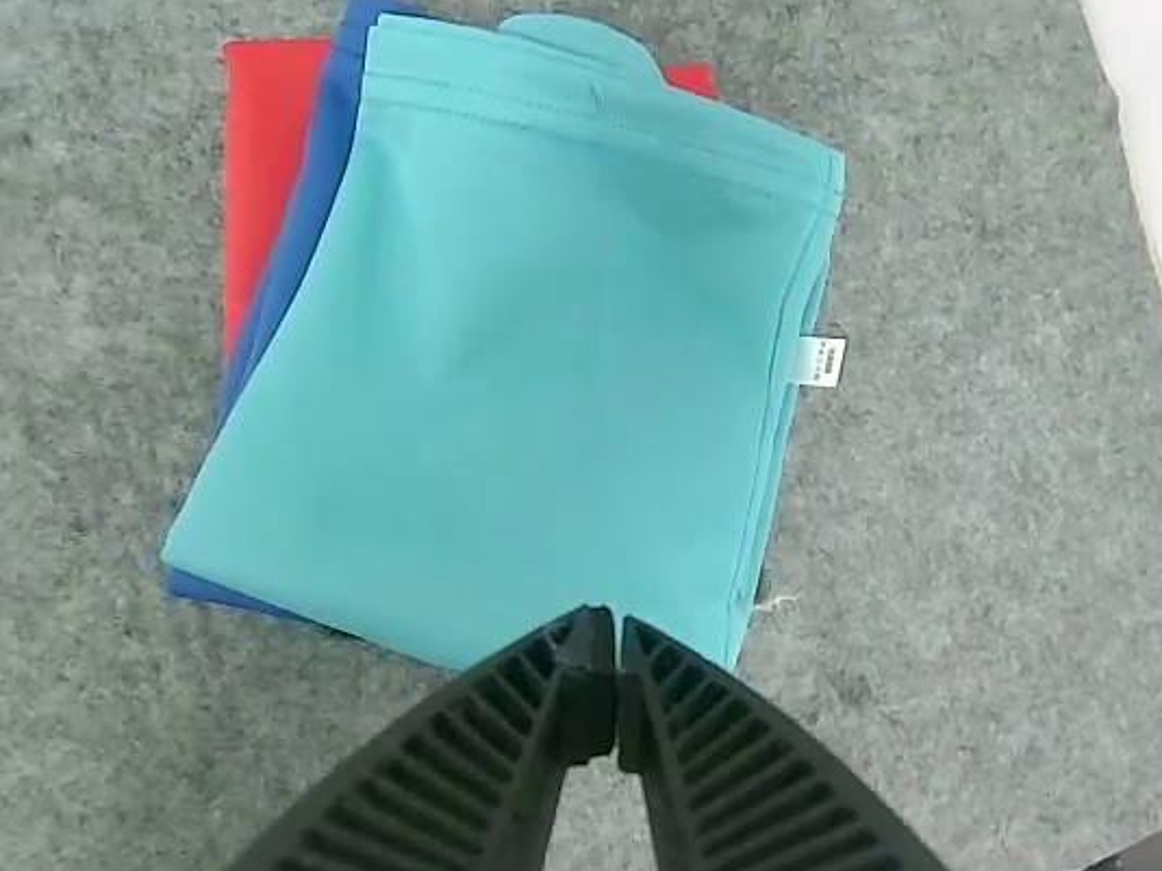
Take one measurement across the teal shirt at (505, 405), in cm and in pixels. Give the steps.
Real size ≈ 17.1 cm
Edge pixels: (433, 664), (612, 29)
Size in the image = √((612 - 433)² + (664 - 29)²) = 660 px
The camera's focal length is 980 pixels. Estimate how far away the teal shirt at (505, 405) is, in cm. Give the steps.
Depth = focal length × real size / size in the image = 980 × 17.1 / 660 = 25.4 cm
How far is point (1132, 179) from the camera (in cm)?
42.9
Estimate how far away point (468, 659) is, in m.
0.240
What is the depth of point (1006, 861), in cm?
38.0
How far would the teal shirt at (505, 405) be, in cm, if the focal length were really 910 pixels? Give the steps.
Depth = focal length × real size / size in the image = 910 × 17.1 / 660 = 23.6 cm
